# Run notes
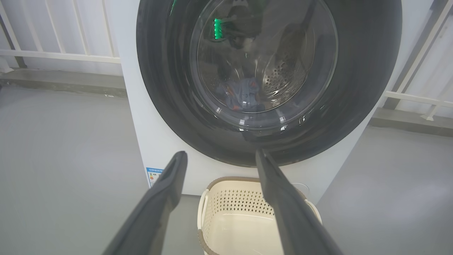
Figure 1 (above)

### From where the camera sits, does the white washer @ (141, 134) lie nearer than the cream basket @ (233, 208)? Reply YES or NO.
YES

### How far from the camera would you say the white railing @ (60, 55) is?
105.1cm

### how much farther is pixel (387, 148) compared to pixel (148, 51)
64.0cm

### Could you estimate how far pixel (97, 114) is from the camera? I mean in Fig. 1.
94.4cm

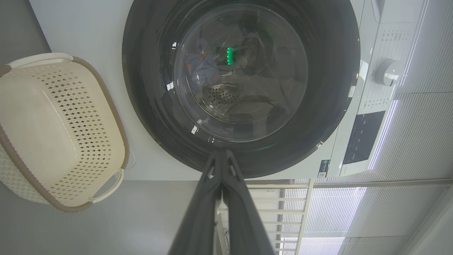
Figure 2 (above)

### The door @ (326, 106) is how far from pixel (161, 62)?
34.5cm

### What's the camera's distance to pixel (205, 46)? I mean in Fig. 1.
34.8cm

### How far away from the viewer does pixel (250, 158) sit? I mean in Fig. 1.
41.5cm

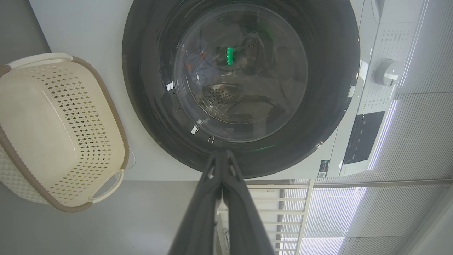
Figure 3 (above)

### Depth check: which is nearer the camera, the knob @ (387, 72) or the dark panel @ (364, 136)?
the knob

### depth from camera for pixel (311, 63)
33.4cm

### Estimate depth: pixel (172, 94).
38.1cm

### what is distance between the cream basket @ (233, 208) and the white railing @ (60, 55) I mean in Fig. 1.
140.2cm

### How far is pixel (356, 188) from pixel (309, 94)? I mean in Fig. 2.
57.4cm

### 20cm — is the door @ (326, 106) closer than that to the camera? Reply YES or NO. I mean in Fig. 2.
NO

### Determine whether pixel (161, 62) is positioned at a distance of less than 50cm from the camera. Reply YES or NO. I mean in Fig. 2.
YES

